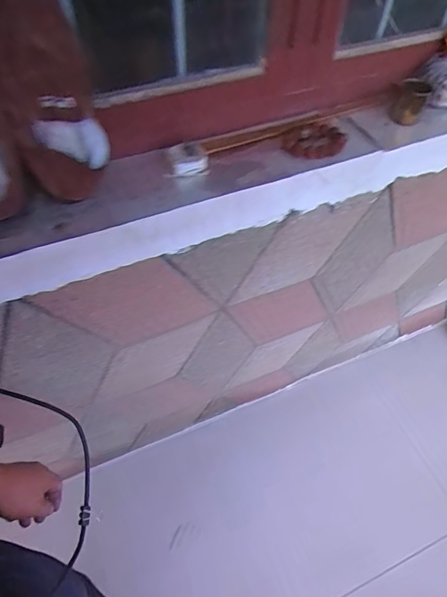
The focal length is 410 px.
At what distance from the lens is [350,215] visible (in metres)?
0.808

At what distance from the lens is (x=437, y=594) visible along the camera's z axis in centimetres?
112.1

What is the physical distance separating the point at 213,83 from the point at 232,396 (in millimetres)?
915

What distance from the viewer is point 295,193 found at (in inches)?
27.08

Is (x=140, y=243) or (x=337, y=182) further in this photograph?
(x=337, y=182)

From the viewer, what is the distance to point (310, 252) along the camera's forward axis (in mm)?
848

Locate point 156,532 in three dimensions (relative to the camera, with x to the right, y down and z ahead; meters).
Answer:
(-0.200, 0.702, 1.199)

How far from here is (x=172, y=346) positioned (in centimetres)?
92.8

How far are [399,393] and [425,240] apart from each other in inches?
30.11

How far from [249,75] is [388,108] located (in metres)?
0.276

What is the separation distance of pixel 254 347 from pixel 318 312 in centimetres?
19.6

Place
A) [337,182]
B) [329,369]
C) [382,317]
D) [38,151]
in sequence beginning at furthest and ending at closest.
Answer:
[329,369], [382,317], [337,182], [38,151]

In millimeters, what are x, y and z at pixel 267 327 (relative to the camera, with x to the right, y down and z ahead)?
(113, 75, 1044)

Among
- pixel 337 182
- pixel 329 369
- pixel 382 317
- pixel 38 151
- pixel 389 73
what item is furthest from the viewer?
pixel 329 369

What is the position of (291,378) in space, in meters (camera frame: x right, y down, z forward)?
(0.231, 0.274, 1.386)

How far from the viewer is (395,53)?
75.7cm

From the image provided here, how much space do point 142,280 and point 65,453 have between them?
26.34 inches

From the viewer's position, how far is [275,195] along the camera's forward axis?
0.671 meters

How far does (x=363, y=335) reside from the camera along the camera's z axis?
1372 millimetres

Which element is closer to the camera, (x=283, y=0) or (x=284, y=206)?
(x=283, y=0)

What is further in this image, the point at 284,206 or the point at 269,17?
the point at 284,206

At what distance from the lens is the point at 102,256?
626 millimetres

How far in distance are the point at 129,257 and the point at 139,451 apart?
0.863m
